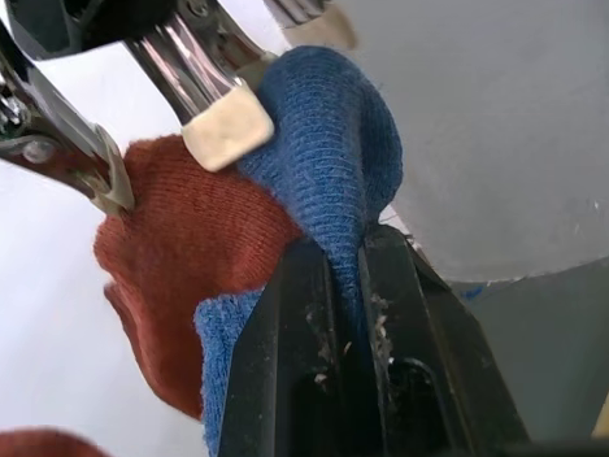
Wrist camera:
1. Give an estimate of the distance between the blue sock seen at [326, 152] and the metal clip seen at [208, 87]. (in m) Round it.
0.03 meters
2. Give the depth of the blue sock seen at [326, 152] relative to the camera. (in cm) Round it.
10 centimeters
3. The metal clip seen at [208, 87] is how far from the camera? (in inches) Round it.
4 inches
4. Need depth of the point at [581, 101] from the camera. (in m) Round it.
0.73 meters
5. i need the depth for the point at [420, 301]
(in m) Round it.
0.07 meters
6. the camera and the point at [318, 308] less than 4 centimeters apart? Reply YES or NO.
NO
